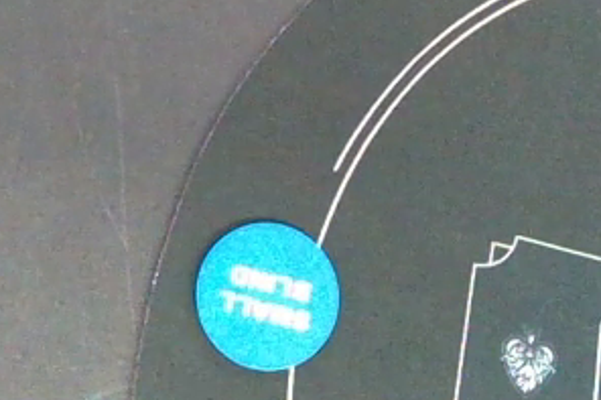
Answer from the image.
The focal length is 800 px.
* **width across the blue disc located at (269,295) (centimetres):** 4.8
